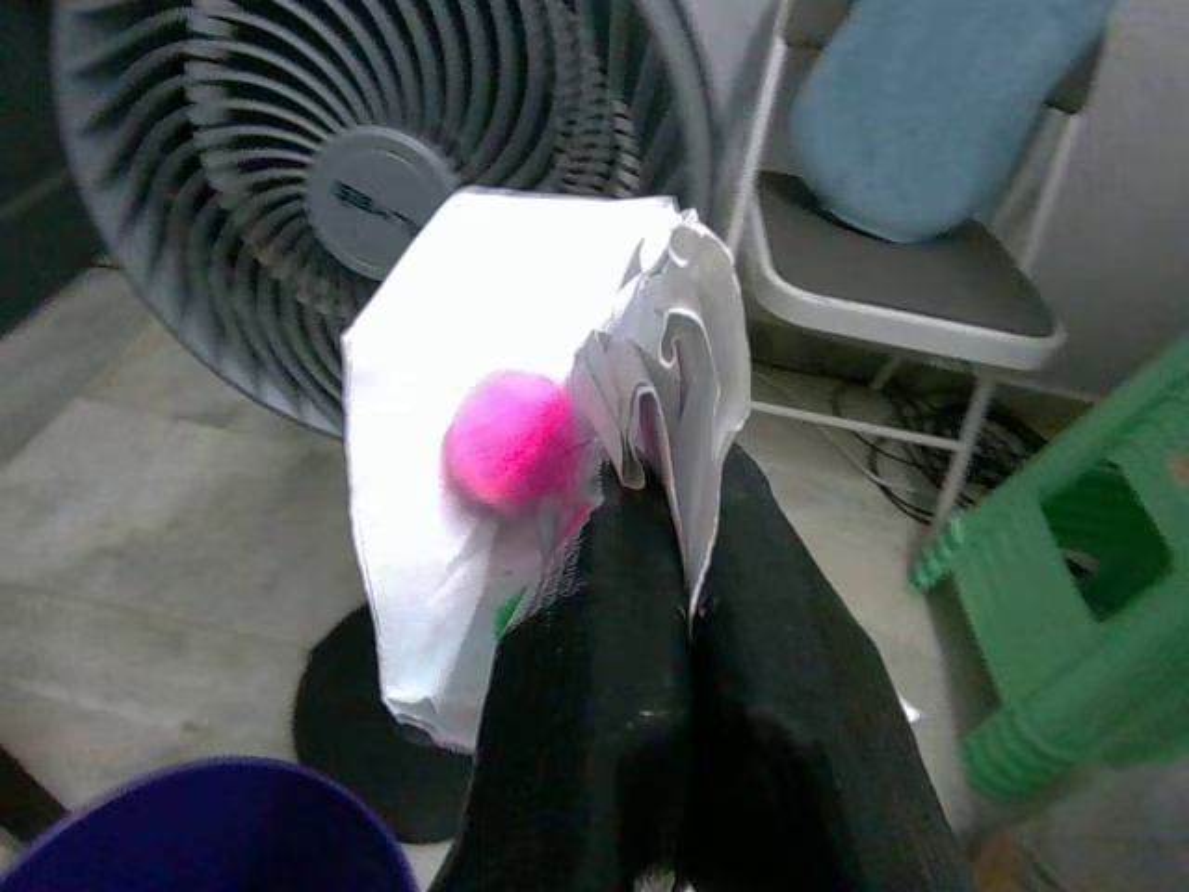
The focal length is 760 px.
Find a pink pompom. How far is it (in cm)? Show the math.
Pixel: (509, 446)
Opposite edges: (511, 372), (511, 511)
Size in pixels = 511 - 372 = 139 px
Actual size ≈ 2.1 cm
Depth = focal length × actual size / size in pixels = 760 × 2.1 / 139 = 11.5 cm
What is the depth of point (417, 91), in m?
0.28
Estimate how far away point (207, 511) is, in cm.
95.8
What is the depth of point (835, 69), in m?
0.90
